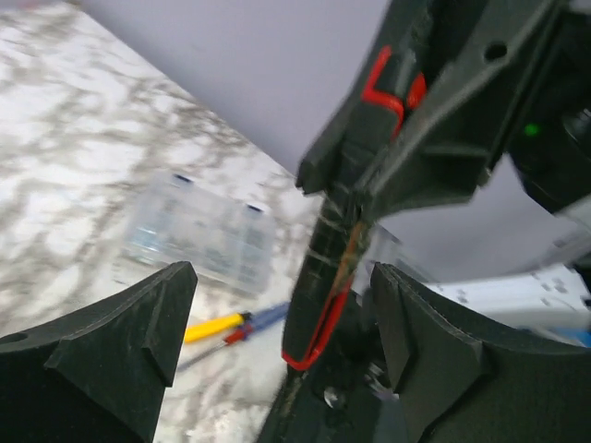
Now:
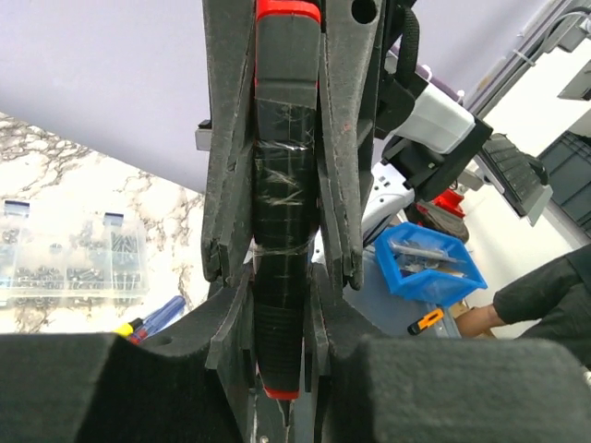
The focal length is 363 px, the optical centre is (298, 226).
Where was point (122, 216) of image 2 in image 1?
[258, 210]
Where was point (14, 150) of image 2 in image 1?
[191, 130]
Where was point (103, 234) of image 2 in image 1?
[240, 223]
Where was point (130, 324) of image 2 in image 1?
[241, 316]
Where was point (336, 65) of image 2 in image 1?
moved
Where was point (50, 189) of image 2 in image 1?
[209, 171]
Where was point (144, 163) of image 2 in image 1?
[287, 163]
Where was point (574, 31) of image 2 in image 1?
out of view
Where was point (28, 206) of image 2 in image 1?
[188, 182]
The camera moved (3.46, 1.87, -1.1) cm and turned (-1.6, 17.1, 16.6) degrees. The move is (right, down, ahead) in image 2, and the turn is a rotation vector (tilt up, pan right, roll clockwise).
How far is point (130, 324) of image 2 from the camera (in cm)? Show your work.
In image 1: (241, 316)
Lens distortion: small
With the camera's turn undone = (241, 316) rotated by (1.6, -17.1, -16.6) degrees = (154, 343)
Shift in x = 154 - 130 = 24 px
Pixels from centre = 154 - 298 = -144 px
Depth = (focal length * move right - pixels from centre * move ahead) / shift = (363 * 3.46 - (-144) * (-1.1)) / 24 = (1255.98 - 158.4) / 24 = 1097.58 / 24 = 45.7 cm
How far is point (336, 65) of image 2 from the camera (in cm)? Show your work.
In image 1: it moved, so can't triangulate
Depth ~ 10.4 cm
